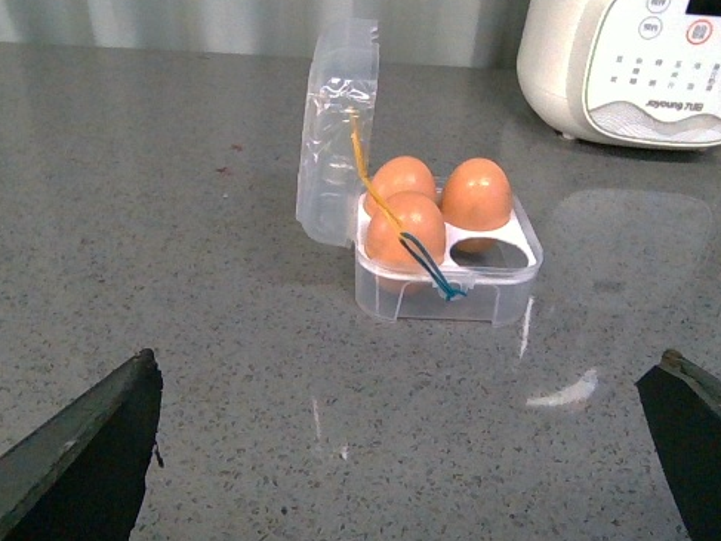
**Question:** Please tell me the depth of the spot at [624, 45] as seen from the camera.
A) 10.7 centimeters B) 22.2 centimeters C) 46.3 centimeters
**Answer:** C

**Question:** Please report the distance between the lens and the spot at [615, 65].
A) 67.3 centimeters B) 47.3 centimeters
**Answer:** B

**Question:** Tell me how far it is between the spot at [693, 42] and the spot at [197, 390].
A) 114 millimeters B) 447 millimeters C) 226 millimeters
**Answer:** B

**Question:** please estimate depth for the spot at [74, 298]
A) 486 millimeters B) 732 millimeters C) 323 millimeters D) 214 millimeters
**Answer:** C

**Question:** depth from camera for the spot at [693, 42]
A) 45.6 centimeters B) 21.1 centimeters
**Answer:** A

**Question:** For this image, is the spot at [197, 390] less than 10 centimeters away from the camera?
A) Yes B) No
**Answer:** B

